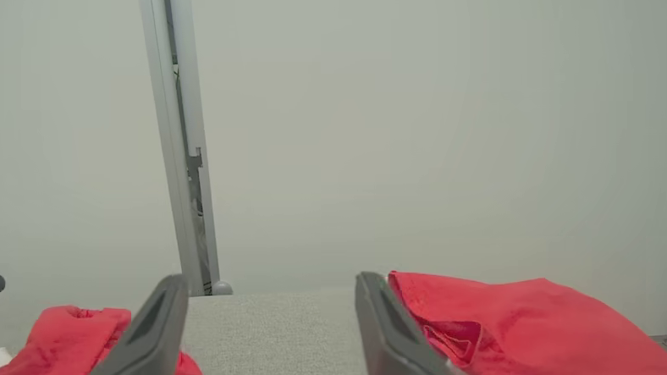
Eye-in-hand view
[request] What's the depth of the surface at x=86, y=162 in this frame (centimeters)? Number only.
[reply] 67.3
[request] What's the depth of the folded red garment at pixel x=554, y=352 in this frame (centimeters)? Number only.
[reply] 31.3
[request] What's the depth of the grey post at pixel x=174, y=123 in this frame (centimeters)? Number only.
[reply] 69.2
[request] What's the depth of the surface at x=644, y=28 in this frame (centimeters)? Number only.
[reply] 75.4
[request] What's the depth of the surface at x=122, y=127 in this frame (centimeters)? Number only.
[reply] 67.3
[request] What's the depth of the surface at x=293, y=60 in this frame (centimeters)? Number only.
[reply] 69.9
